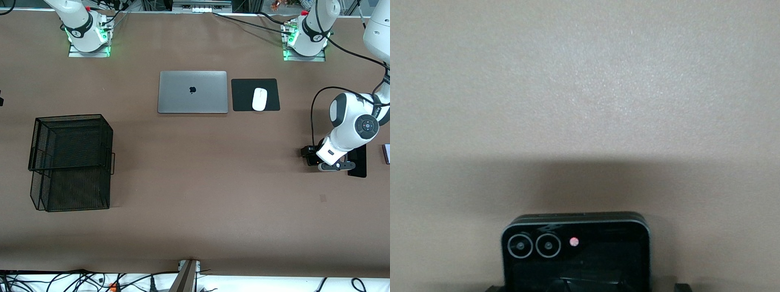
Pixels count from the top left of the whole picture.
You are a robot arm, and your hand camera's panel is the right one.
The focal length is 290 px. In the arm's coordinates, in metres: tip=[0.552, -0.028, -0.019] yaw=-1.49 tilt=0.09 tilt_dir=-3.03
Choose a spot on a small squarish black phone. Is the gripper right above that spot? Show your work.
Small squarish black phone: pixel (576, 278)
Spot straight below the gripper: (589, 289)
Offset right in the picture ≈ -0.004 m
Offset up in the picture ≈ 0.022 m
Picture right, in the arm's axes = (cos(yaw), sin(yaw)) = (cos(-1.49), sin(-1.49)) = (0.081, -0.997)
Picture up, in the arm's axes = (-sin(yaw), cos(yaw)) = (0.997, 0.081)
Move = offset right * picture right + offset up * picture up = -0.004 * (0.081, -0.997) + 0.022 * (0.997, 0.081) = (0.022, 0.006) m
Goal = tip + move = (0.552, -0.028) + (0.022, 0.006) = (0.574, -0.022) m
Distance to move = sqrt(0.022^2 + 0.006^2) = 0.023 m
Lined up (within 0.02 m)? 0.023 >= 0.02, so no
